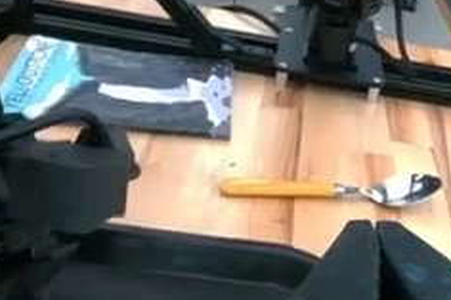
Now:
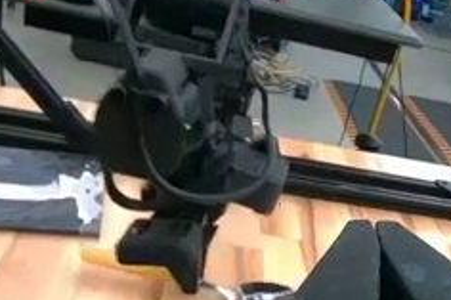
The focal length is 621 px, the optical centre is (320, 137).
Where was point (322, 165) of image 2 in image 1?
[449, 71]
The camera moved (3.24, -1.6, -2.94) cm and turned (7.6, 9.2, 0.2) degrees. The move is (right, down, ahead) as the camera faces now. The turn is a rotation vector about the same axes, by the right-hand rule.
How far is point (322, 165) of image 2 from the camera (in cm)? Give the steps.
Match in image 1: (449, 71)
Lens distortion: small
Corrected for the turn = (449, 71) rotated by (-7.6, -9.2, -0.2) degrees = (347, 154)
Shift in x = 347 - 322 = 25 px
Pixels from centre = 347 - 320 = 27 px
Depth = (focal length * move right - pixels from centre * move ahead) / shift = (621 * 3.24 - 27 * (-2.94)) / 25 = (2012.04 - (-79.38)) / 25 = 2091.42 / 25 = 83.7 cm
